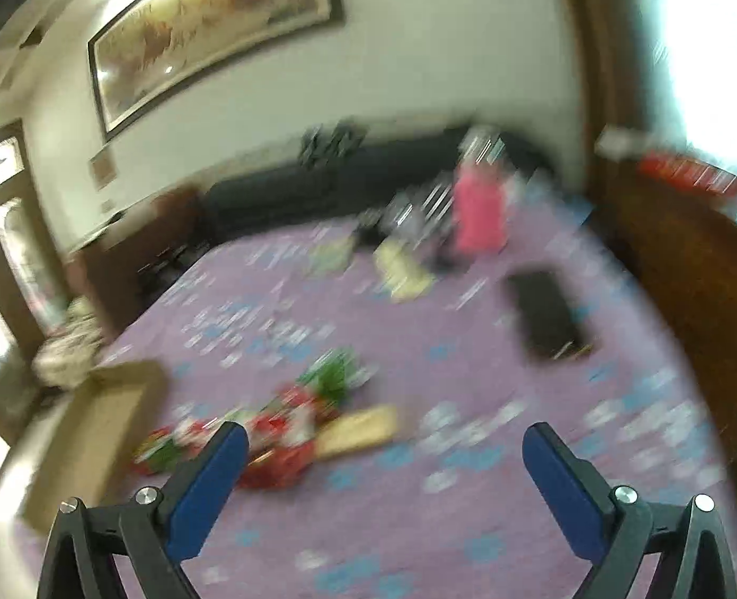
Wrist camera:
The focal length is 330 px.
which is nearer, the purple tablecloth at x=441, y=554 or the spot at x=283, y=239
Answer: The purple tablecloth at x=441, y=554
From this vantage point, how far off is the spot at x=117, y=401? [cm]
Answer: 36.8 cm
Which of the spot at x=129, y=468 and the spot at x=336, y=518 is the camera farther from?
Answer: The spot at x=129, y=468
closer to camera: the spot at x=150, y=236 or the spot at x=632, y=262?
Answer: The spot at x=632, y=262
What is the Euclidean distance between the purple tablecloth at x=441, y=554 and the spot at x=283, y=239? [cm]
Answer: 69.5 cm
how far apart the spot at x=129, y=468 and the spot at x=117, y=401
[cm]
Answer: 16.2 cm
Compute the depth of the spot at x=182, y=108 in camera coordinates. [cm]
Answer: 153.0 cm
